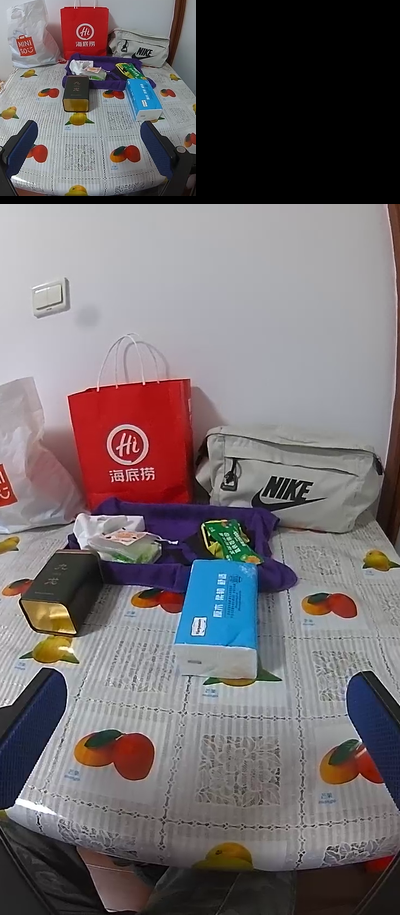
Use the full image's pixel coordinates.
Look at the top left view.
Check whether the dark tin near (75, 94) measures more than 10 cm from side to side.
Nope.
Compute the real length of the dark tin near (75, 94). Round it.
13 cm.
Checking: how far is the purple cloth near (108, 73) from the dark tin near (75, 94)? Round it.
25 cm.
